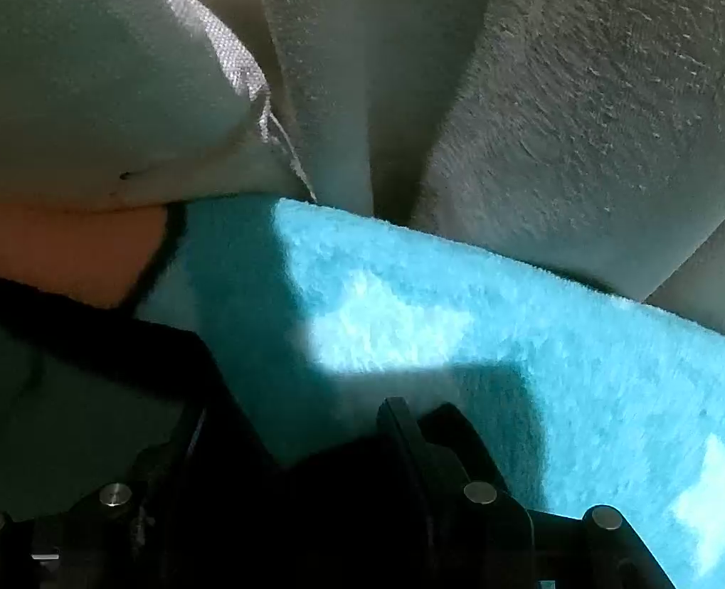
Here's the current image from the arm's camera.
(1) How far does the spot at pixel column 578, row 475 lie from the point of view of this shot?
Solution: 0.117 m
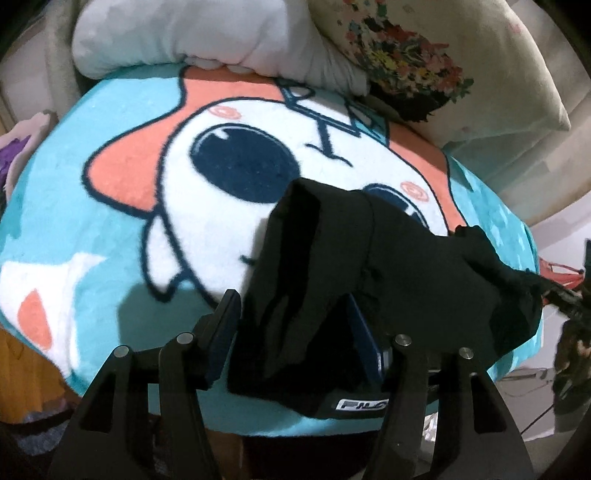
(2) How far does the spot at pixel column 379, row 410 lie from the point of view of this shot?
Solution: 0.132 m
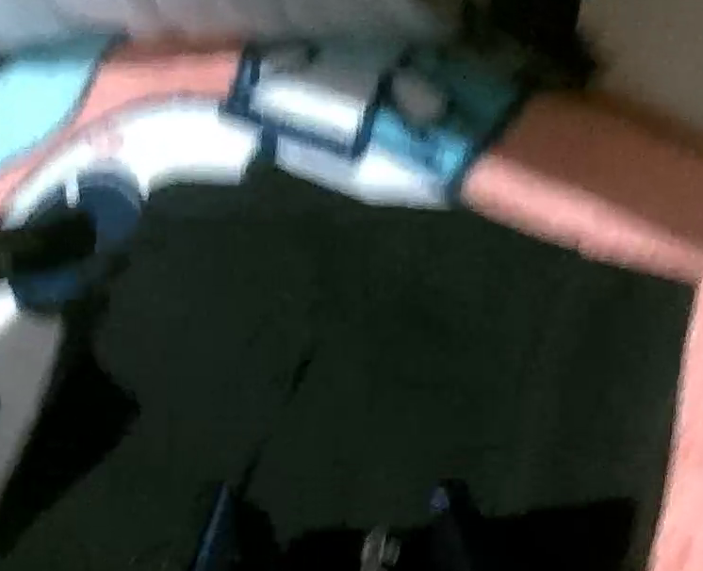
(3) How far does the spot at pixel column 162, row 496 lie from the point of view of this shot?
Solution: 0.173 m
